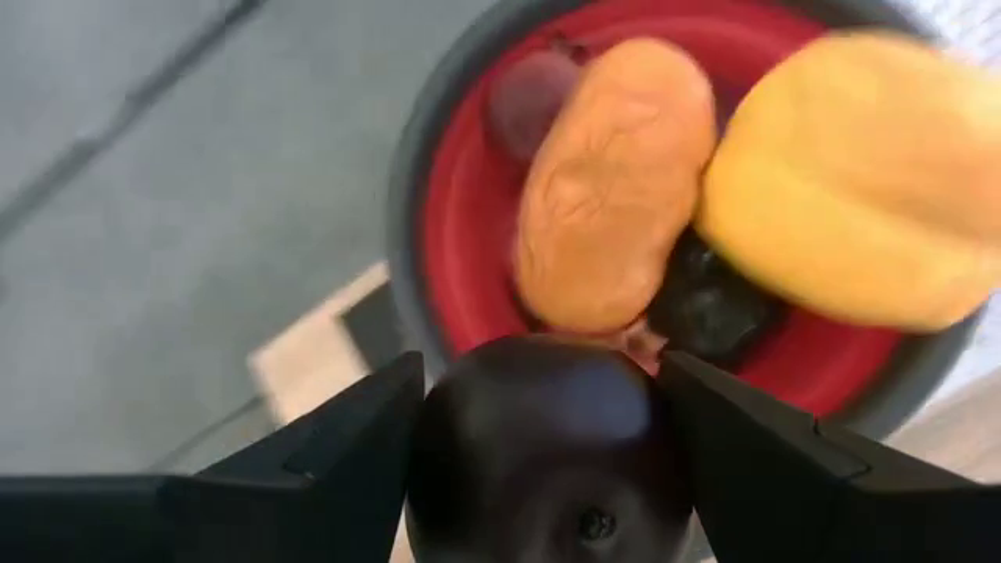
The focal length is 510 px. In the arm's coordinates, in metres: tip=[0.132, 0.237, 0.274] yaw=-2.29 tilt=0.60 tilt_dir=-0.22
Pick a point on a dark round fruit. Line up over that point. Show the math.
Dark round fruit: at (546, 454)
Spot straight below the gripper: (550, 375)
Error right in the image ≈ 0.005 m
Error up in the image ≈ -0.013 m
Image right, in the arm's axes = (cos(yaw), sin(yaw)) = (cos(-2.29), sin(-2.29)) = (-0.659, -0.752)
Image up, in the arm's axes = (-sin(yaw), cos(yaw)) = (0.752, -0.659)
Move = error right × image right + error up × image up = 0.005 × (-0.659, -0.752) + (-0.013) × (0.752, -0.659) = (-0.013, 0.005) m
Goal = tip + move = (0.132, 0.237) + (-0.013, 0.005) = (0.119, 0.242) m
Distance to move = √((-0.013)² + 0.005²) = 0.014 m
Already lined up (within 0.02 m)? 0.014 < 0.02, so yes
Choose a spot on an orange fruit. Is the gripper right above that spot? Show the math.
Orange fruit: at (615, 179)
Spot straight below the gripper: (550, 375)
Error right in the image ≈ 0.011 m
Error up in the image ≈ 0.055 m
Image right, in the arm's axes = (cos(yaw), sin(yaw)) = (cos(-2.29), sin(-2.29)) = (-0.659, -0.752)
Image up, in the arm's axes = (-sin(yaw), cos(yaw)) = (0.752, -0.659)
Move = error right × image right + error up × image up = 0.011 × (-0.659, -0.752) + 0.055 × (0.752, -0.659) = (0.034, -0.045) m
Goal = tip + move = (0.132, 0.237) + (0.034, -0.045) = (0.166, 0.192) m
Distance to move = √(0.034² + (-0.045)²) = 0.056 m
Lined up (within 0.02 m)? 0.056 ≥ 0.02, so no
